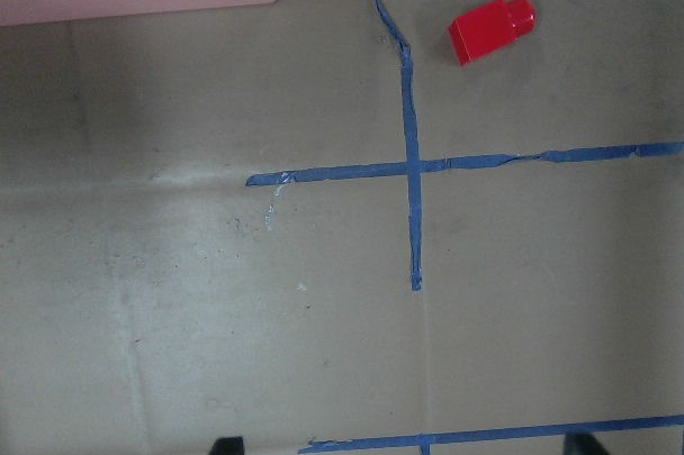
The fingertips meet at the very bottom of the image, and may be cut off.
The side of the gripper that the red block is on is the right.
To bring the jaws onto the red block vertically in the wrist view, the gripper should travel 196 mm up.
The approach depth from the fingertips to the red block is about 230 mm.
